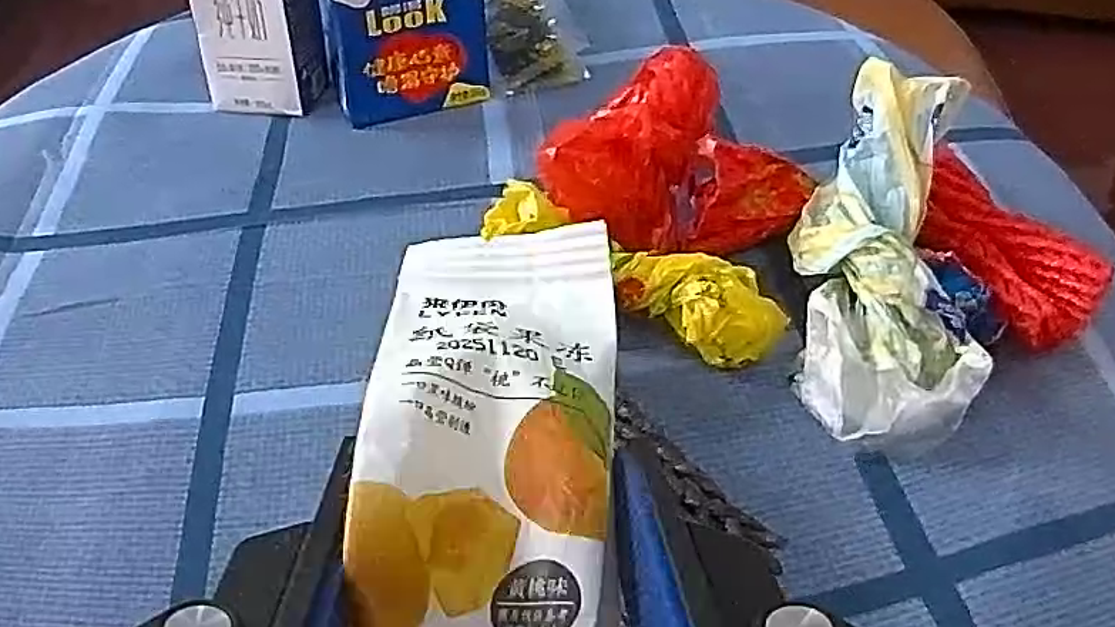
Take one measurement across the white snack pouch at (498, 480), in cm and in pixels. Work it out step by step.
Real size ≈ 3.3 cm
Opposite edges: (350, 476), (612, 484)
Size in the image = √((612 - 350)² + (484 - 476)²) = 262 px
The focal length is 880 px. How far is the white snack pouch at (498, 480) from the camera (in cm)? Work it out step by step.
Depth = focal length · real size / size in the image = 880 · 3.3 / 262 = 11.1 cm
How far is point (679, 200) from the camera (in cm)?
31.4
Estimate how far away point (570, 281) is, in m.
0.14
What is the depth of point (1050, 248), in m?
0.27
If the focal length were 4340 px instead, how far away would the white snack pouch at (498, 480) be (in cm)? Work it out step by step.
Depth = focal length · real size / size in the image = 4340 · 3.3 / 262 = 54.7 cm
